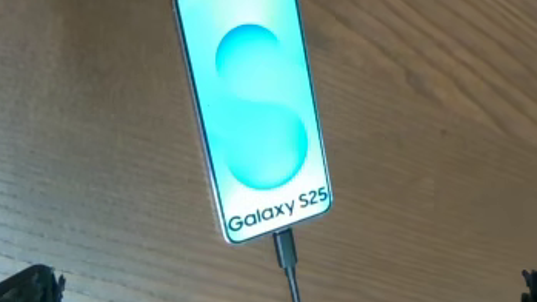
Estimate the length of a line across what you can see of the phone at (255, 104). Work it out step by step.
Real span ~ 7.0 cm
Endpoints: (197, 115), (312, 94)
Span in pixels = sqrt((312 - 197)**2 + (115 - 94)**2) = 117 px
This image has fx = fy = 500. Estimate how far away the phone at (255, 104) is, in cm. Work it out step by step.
Distance = focal length * real span / span in pixels = 500 * 7.0 / 117 = 29.9 cm
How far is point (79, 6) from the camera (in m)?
0.244
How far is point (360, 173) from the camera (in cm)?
32.8
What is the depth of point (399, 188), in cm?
34.4
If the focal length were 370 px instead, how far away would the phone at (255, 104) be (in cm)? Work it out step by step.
Distance = focal length * real span / span in pixels = 370 * 7.0 / 117 = 22.1 cm
